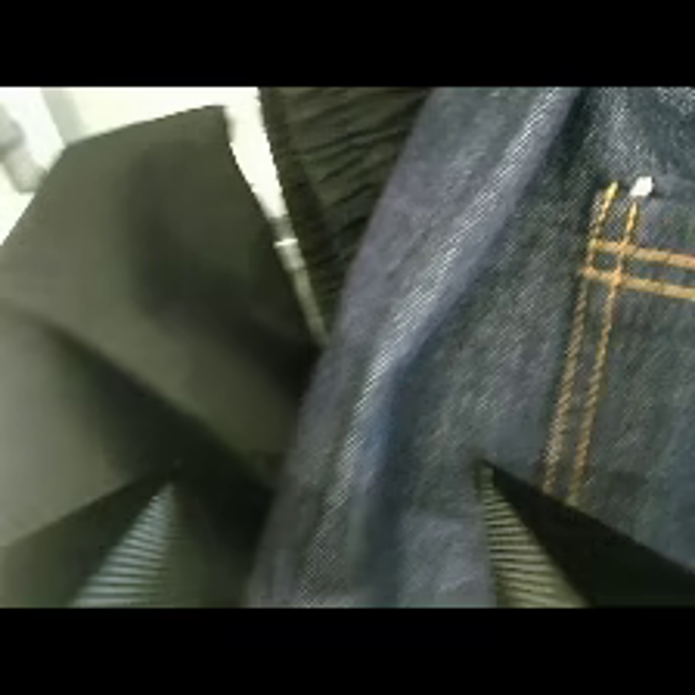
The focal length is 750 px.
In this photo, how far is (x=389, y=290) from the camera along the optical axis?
146 mm

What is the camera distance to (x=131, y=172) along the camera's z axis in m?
0.172

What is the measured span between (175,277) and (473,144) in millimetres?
75

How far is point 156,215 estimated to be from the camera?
0.173m

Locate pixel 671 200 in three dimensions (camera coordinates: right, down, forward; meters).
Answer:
(0.071, -0.033, 0.152)

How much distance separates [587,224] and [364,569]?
0.086 metres

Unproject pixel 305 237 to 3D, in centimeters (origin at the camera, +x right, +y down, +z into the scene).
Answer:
(-0.4, -2.8, 17.3)

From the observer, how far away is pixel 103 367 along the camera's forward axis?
0.178 metres

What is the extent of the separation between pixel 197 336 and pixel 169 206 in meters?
0.031

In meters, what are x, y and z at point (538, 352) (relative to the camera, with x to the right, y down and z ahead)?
(0.046, -0.002, 0.160)

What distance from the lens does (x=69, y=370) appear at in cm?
17.8

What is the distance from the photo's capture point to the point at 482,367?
16.1cm

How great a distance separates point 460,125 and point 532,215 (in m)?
0.026

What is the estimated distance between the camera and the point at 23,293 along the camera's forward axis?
0.573 ft

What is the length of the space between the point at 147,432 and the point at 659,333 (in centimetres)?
11.8

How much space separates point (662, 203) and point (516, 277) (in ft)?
0.106

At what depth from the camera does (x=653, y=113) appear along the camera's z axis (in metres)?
0.149

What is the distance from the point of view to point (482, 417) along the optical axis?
16.3 cm
